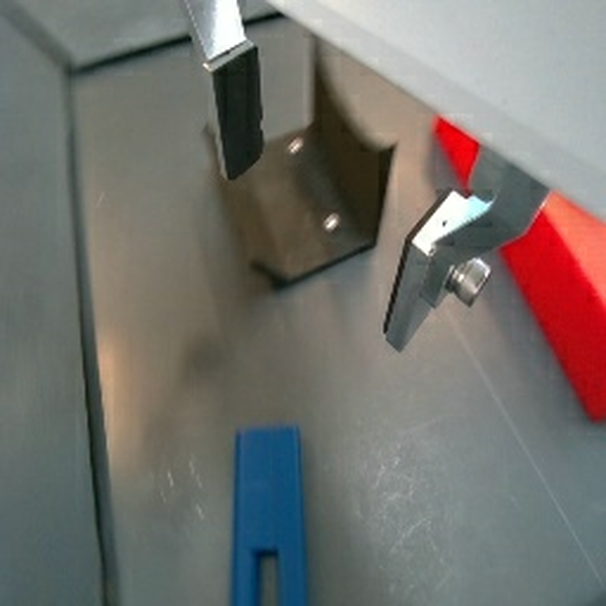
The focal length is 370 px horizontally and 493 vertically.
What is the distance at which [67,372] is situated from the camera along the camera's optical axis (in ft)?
0.773

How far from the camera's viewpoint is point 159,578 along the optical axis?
0.662 ft

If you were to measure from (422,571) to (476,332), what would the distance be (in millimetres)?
128

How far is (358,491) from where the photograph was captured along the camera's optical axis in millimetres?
219

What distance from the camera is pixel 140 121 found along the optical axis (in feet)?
1.213

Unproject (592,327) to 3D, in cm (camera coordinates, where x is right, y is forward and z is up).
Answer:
(18.1, 22.3, -1.1)

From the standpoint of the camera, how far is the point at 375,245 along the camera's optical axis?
0.295m

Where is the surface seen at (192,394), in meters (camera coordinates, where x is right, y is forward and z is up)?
(-0.069, 0.247, -0.046)

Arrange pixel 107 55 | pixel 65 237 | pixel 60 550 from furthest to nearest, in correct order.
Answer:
pixel 107 55
pixel 65 237
pixel 60 550

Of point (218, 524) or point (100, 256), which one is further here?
point (100, 256)

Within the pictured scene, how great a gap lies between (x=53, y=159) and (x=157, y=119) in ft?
0.325

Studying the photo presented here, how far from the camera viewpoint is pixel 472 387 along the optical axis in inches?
9.67

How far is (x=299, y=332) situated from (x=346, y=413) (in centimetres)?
5.5

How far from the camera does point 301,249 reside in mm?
288

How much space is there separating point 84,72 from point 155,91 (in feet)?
0.299

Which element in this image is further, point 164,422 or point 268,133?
point 268,133

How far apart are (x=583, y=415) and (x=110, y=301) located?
33.4 centimetres

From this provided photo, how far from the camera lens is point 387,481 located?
221mm

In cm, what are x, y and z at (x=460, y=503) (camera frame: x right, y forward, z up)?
(9.6, 21.5, -8.8)

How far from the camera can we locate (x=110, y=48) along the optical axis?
1.337 ft

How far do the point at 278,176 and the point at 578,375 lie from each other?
0.247 metres

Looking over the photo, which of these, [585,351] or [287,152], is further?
[287,152]

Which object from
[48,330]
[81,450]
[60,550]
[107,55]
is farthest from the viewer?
[107,55]
